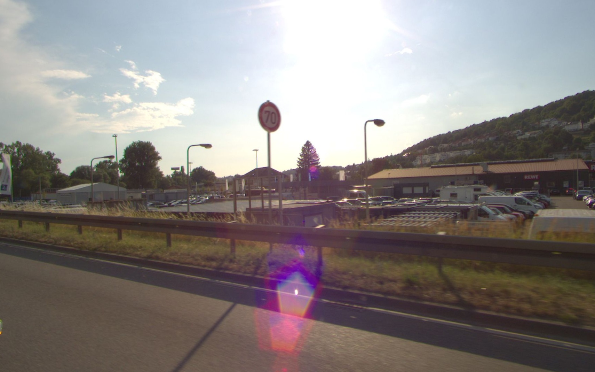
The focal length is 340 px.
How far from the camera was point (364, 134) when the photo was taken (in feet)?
39.2

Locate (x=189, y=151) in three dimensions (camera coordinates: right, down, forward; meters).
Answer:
(-5.48, -1.68, 17.41)

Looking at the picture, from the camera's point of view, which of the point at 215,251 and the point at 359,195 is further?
the point at 359,195

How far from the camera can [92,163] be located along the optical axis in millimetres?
22936

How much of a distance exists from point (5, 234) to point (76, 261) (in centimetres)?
583

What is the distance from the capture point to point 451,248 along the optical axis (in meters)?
4.54

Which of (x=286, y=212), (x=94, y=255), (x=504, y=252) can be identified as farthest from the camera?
(x=286, y=212)

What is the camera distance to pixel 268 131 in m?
7.06

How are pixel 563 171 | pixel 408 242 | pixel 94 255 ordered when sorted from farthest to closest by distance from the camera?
pixel 563 171, pixel 94 255, pixel 408 242

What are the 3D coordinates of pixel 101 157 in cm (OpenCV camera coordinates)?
(-1324, -186, 2332)

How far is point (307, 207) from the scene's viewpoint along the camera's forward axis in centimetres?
1548

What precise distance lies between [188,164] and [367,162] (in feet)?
31.5

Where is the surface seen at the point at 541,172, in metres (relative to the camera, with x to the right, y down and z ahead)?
(53.69, -2.88, 74.13)

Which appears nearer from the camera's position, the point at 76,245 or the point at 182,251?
the point at 182,251

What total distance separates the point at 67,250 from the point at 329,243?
7095 millimetres

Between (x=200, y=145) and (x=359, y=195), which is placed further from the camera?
(x=359, y=195)

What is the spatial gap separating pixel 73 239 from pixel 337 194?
168ft

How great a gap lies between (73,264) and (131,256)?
1.13 meters

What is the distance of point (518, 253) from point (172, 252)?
6239mm

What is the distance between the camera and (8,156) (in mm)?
35327

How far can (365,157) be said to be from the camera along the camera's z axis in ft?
39.2

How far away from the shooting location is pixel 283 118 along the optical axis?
7.33 metres

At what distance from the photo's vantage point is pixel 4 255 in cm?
825
